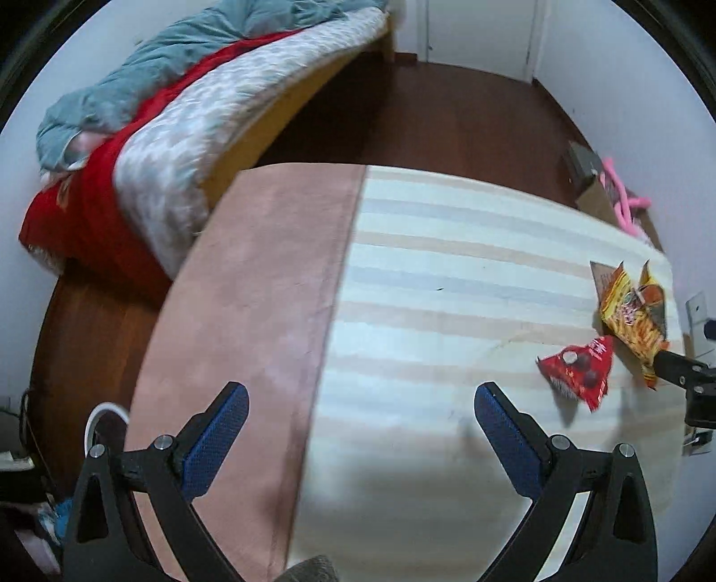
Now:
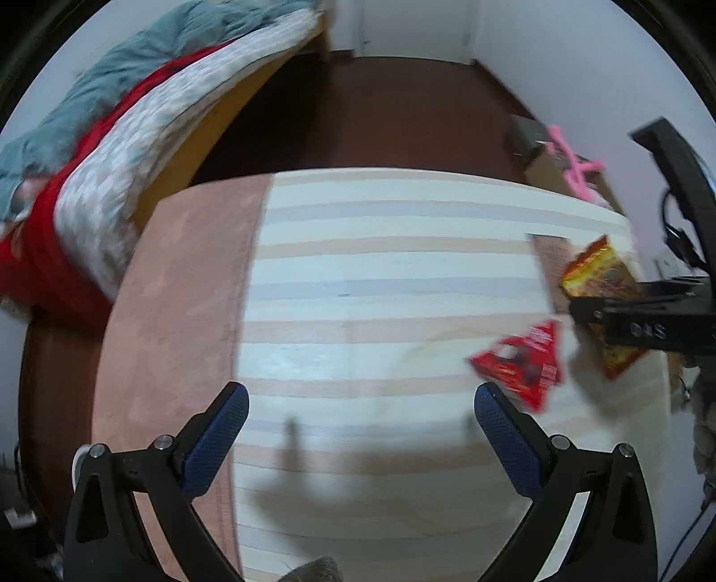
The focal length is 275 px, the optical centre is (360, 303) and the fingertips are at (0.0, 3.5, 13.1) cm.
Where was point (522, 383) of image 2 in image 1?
[583, 385]
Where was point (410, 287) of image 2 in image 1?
[495, 291]
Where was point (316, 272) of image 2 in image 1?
[412, 264]
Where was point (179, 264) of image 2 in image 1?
[266, 234]
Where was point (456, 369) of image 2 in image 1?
[530, 368]
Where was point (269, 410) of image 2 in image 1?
[360, 388]
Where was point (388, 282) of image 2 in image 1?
[475, 284]
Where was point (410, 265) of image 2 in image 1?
[494, 272]
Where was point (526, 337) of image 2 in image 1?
[586, 346]
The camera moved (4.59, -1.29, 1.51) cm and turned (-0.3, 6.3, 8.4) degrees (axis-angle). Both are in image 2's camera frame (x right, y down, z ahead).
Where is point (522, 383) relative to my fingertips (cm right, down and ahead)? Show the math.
Same point in image 1: (583, 385)
Lens distortion: too large to triangulate
Depth ≈ 15.1 cm
Right of the camera ≈ 10.6 cm
Down from the camera ≈ 5.2 cm
From the fingertips = (right, down, depth) - fingertips = (10.6, 5.2, 15.1) - (0.0, 3.5, 13.1) = (10.6, 1.7, 2.0) cm
Is that point where the fingertips would close? no
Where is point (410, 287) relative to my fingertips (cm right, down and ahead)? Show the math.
Same point in image 1: (495, 291)
Lens distortion: too large to triangulate
Depth ≈ 18.9 cm
Right of the camera = (x - centre x) * depth / focal length = (410 - 360) * 18.9 / 275 = 3.4 cm
Down from the camera = (y - centre y) * depth / focal length = (287 - 303) * 18.9 / 275 = -1.1 cm
From the fingertips = (right, down, depth) - fingertips = (3.4, -1.1, 18.9) - (0.0, 3.5, 13.1) = (3.4, -4.6, 5.8) cm
Is that point where the fingertips would close? no
